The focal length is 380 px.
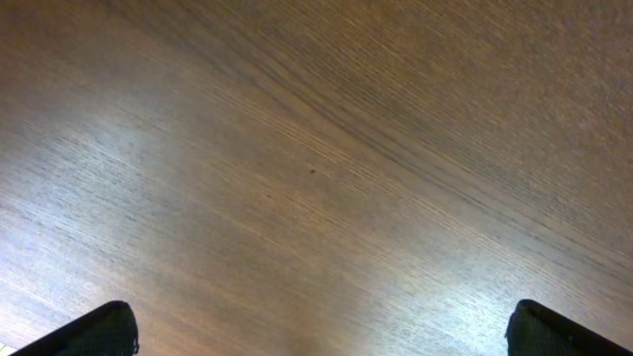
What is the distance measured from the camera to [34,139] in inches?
11.51

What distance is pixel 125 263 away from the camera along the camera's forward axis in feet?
1.093

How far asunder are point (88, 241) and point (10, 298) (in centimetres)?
13.0

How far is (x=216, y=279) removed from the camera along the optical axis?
32.7 cm

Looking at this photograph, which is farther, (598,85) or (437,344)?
(437,344)

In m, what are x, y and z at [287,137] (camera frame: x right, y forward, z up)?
(-0.020, 0.264, 0.028)

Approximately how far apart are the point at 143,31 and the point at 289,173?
132 mm

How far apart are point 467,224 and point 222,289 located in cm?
20.9

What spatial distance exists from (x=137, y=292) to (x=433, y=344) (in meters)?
0.267

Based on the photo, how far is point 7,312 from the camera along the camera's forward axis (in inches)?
15.10

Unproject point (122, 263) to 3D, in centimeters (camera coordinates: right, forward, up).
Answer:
(-16.9, 33.4, -7.4)

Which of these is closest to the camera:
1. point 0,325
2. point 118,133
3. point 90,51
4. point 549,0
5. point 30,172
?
point 549,0

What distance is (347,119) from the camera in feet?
0.831

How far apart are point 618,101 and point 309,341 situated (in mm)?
296

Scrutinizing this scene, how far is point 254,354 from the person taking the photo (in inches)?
14.21

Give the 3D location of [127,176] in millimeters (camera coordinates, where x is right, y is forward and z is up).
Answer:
(-144, 295, 1)

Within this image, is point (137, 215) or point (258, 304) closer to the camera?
point (137, 215)

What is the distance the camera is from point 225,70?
0.822 feet

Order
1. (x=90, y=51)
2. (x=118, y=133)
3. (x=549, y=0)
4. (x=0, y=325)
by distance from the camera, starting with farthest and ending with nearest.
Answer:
1. (x=0, y=325)
2. (x=118, y=133)
3. (x=90, y=51)
4. (x=549, y=0)

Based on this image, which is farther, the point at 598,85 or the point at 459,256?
the point at 459,256

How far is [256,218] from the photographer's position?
295 mm

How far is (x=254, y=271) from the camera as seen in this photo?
0.318 meters

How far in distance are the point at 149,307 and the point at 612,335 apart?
1.300 feet
